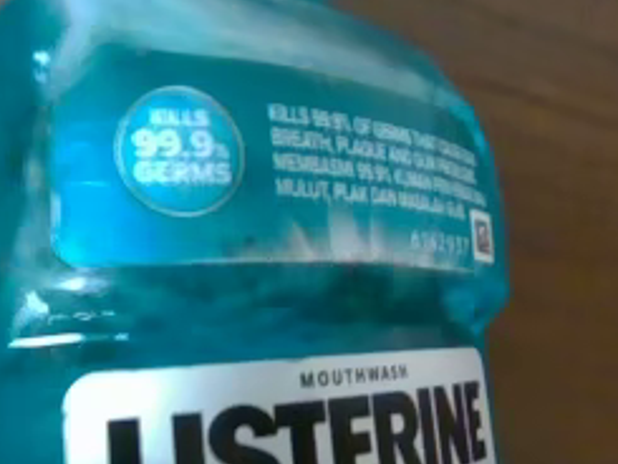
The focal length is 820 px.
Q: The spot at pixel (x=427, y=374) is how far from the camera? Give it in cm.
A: 7.8 centimeters
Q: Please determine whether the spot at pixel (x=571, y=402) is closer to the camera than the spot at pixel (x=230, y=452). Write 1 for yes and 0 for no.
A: 0
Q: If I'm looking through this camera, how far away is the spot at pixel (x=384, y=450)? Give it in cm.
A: 7.3 centimeters
